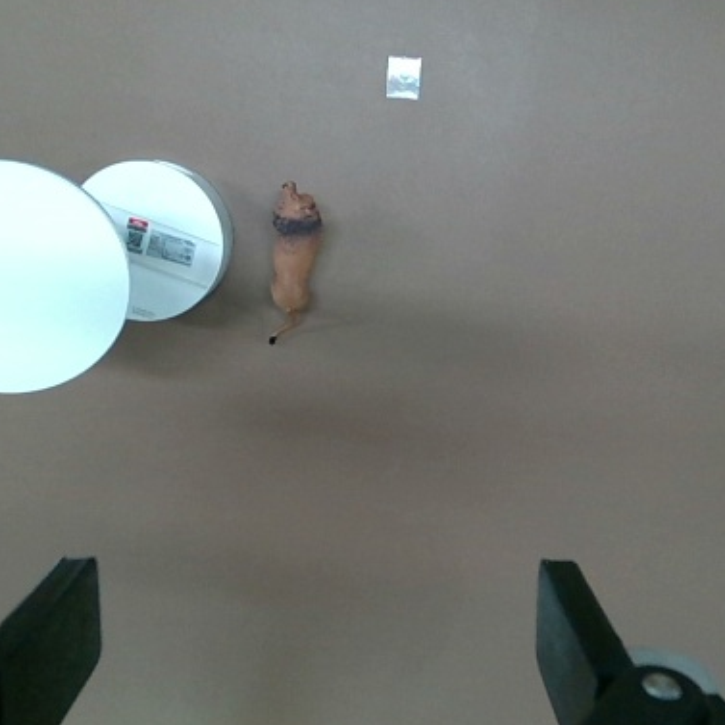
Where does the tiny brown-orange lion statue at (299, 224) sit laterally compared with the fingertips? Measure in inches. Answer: 1.4 inches to the left
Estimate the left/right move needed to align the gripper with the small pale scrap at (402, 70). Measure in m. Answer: 0.035 metres to the right
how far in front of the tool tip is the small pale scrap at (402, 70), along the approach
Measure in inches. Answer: 15.8 inches
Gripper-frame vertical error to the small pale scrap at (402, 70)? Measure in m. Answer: 0.193 metres up
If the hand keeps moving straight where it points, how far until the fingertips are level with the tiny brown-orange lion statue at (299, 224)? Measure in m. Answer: 0.342 metres
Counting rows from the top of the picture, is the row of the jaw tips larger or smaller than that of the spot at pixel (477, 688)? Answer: smaller
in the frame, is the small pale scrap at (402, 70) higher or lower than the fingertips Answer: higher
